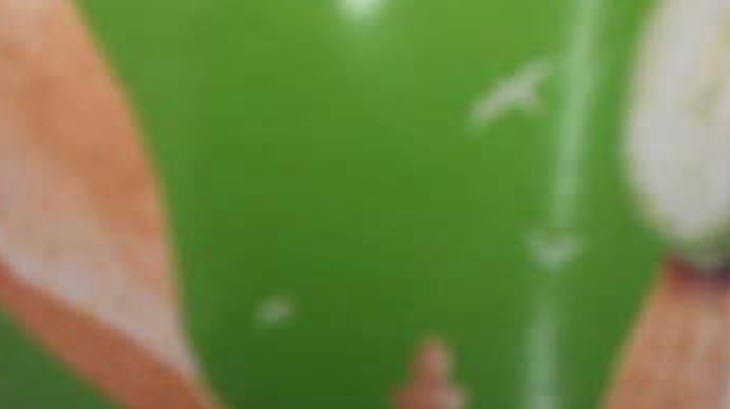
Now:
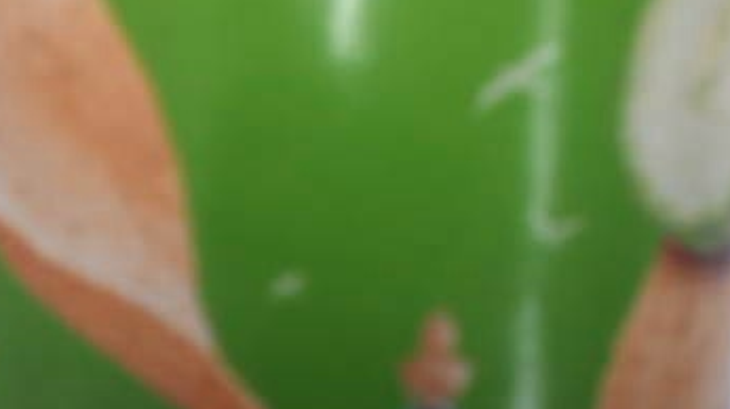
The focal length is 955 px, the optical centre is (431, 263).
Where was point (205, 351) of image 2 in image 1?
moved
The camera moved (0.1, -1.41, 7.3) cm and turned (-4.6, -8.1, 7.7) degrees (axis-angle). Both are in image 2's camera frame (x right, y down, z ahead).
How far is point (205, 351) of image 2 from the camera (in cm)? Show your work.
Match in image 1: it moved, so can't triangulate
Depth ≈ 6.0 cm
